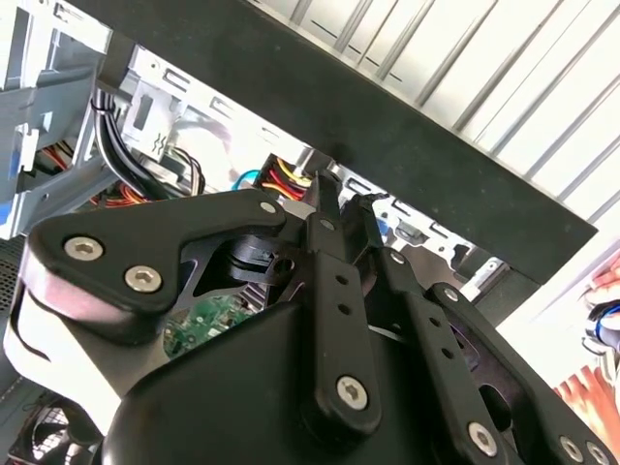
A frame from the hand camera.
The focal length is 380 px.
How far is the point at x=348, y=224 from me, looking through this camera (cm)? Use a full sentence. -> From where the picture was taken, the point at x=348, y=224 is about 14.9 cm away.
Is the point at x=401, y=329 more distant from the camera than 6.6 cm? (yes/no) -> Yes.
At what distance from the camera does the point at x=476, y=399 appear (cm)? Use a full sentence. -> The point at x=476, y=399 appears at a camera distance of 7.4 cm.
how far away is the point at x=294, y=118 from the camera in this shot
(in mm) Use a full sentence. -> Looking through the camera, the point at x=294, y=118 is about 161 mm away.
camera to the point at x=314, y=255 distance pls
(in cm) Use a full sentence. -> Looking through the camera, the point at x=314, y=255 is about 9.7 cm away.
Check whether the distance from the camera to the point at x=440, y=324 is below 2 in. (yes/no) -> No.
